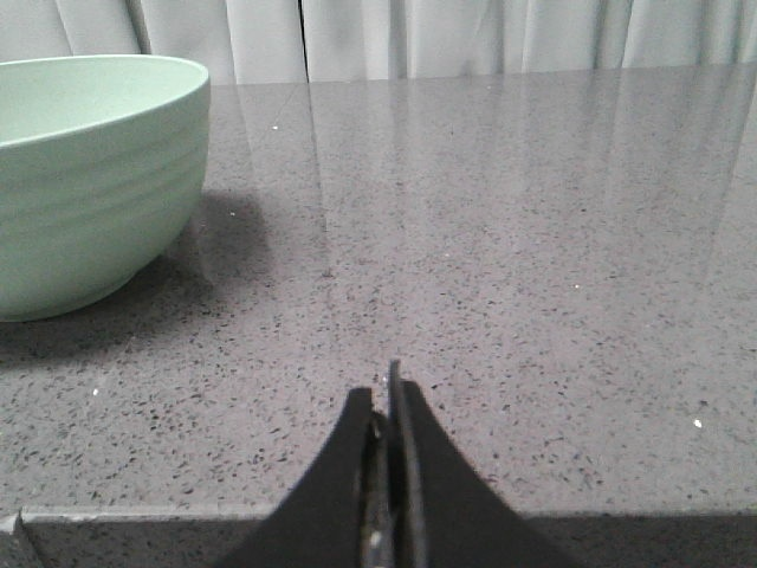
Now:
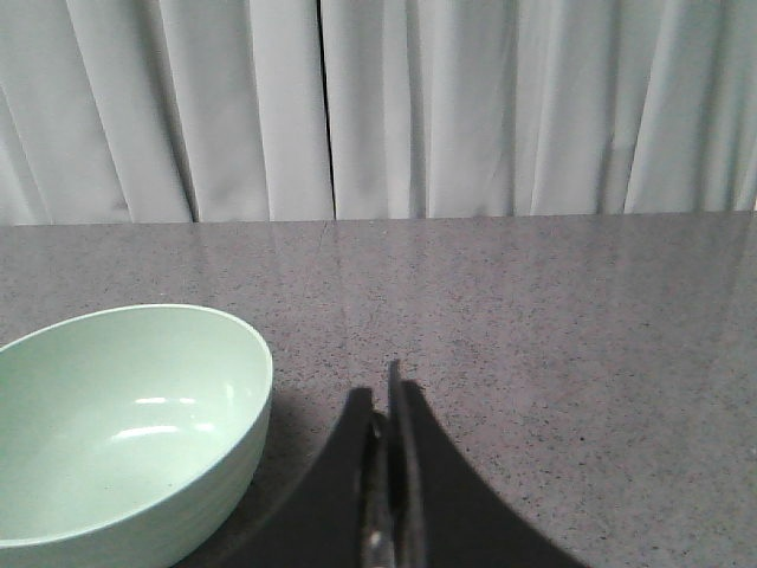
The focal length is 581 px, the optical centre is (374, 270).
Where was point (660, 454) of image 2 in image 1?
[674, 222]
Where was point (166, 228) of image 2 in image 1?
hidden
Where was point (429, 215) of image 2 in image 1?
[411, 75]
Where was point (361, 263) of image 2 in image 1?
[334, 109]
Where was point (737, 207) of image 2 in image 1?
[743, 59]
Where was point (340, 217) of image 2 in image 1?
[312, 78]
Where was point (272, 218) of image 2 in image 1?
[238, 80]
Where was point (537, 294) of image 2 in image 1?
[529, 123]
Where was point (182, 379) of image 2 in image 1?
hidden
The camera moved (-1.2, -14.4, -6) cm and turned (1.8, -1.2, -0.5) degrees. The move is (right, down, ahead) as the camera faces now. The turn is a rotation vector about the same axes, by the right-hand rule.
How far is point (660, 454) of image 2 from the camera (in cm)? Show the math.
Same point in image 1: (674, 222)
Lens distortion: small
With the camera's turn undone = (674, 222) rotated by (-1.8, 1.2, 0.5) degrees = (689, 243)
Parallax in y = 243 − 454 = -211 px
Pixels from centre = 243 − 270 = -27 px
Depth = (focal length × move down − pixels from centre × move ahead) ÷ parallax = (581 × (-14.4) − (-27) × (-6)) ÷ (-211) = (-8366.4 − 162) ÷ (-211) = -8528.4 ÷ (-211) = 40.4 cm
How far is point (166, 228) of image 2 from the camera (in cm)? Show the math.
Same point in image 1: hidden, so can't triangulate
Depth ≈ 79.9 cm
